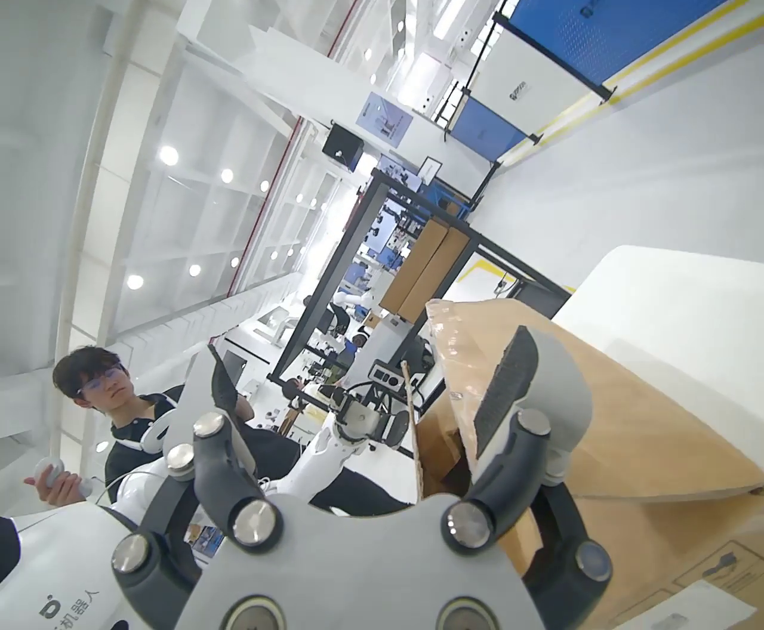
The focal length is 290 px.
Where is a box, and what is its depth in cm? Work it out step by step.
Pixel: (433, 232)
Opposite edges: (385, 309), (439, 224)
Apparent size = sqrt((439 - 385)**2 + (309 - 224)**2) = 101 px
Real size ~ 29.1 cm
Distance from the camera = focal length * real size / apparent size = 290 * 29.1 / 101 = 83.6 cm
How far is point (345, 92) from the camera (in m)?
3.239
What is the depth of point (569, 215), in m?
1.654
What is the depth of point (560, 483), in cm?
7.8
